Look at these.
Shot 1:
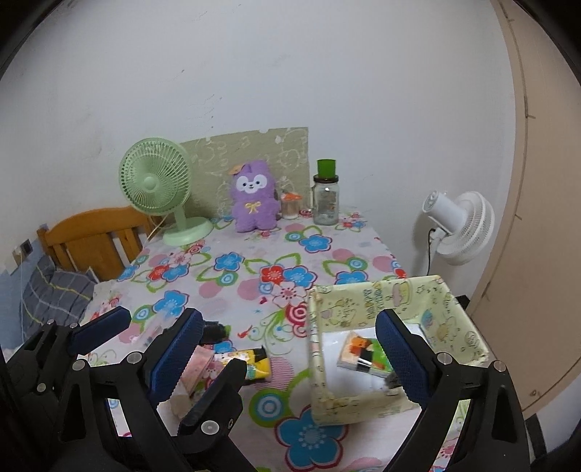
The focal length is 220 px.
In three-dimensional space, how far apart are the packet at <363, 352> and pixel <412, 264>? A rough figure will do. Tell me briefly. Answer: Around 816 mm.
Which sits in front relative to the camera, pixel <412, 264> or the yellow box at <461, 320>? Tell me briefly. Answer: The yellow box at <461, 320> is nearer.
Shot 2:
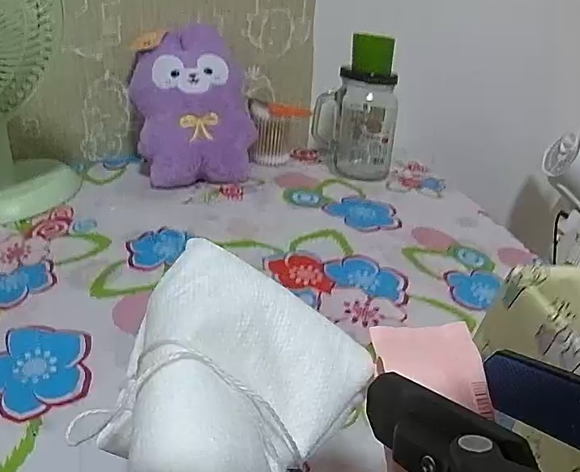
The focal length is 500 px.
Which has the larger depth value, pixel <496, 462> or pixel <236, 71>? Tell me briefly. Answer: Pixel <236, 71> is further.
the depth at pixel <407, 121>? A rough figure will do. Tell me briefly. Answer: It's roughly 778 mm from the lens.
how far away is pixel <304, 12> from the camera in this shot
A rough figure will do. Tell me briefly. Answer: Looks like 661 mm.
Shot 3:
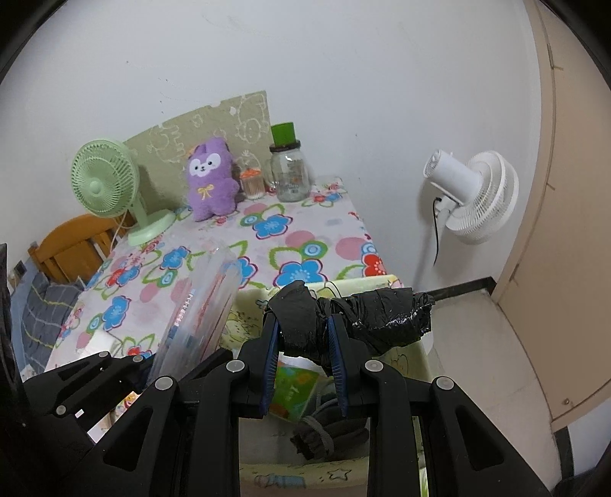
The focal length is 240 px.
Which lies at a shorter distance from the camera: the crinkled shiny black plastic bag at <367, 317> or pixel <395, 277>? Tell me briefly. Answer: Should be the crinkled shiny black plastic bag at <367, 317>.
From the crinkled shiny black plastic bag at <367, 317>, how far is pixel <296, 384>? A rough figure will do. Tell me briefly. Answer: About 110 mm.
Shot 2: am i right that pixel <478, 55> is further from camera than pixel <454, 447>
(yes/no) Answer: Yes
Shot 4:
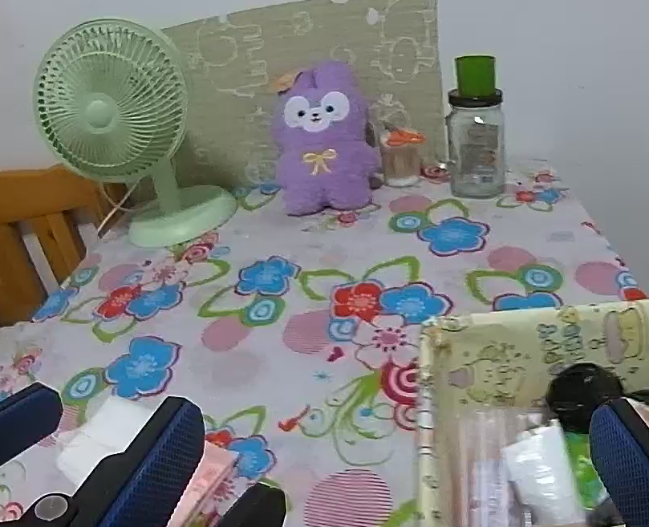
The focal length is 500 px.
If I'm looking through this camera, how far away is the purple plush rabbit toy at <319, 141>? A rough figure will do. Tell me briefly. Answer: Maybe 642 mm.
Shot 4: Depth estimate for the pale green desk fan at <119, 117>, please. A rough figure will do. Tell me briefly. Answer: Around 537 mm.
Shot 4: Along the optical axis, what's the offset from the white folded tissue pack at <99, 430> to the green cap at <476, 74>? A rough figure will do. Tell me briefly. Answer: It's 207 mm deeper.
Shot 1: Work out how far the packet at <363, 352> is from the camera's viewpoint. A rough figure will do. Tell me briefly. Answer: 251 mm.
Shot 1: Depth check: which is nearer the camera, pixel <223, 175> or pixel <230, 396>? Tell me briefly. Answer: Pixel <230, 396> is the nearer one.
